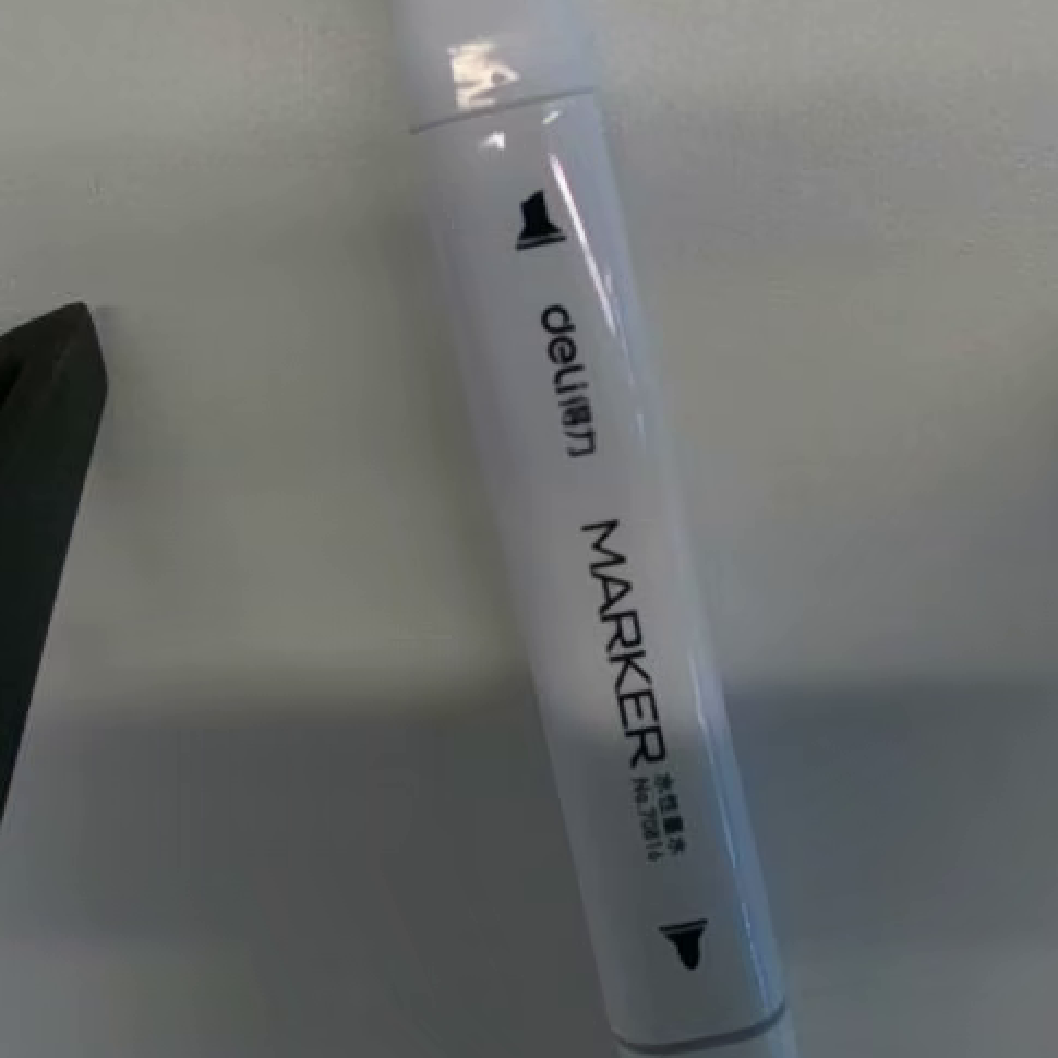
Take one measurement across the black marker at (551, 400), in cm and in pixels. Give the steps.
True size ≈ 1.5 cm
Edges: (471, 418), (646, 381)
Size in the image = √((646 − 471)² + (418 − 381)²) = 179 px
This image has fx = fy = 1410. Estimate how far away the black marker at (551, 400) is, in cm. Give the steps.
Depth = focal length × true size ÷ size in the image = 1410 × 1.5 ÷ 179 = 11.8 cm
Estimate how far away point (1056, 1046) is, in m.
0.136
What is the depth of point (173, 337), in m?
0.128
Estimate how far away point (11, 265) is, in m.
0.127
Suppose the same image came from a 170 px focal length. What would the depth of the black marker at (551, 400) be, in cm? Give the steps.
Depth = focal length × true size ÷ size in the image = 170 × 1.5 ÷ 179 = 1.4 cm
